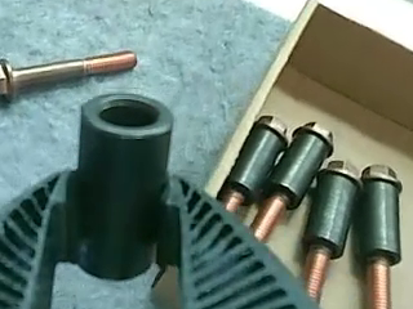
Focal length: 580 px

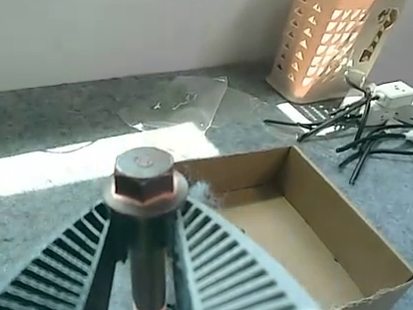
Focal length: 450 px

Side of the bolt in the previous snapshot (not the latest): left.
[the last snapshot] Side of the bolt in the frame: left.
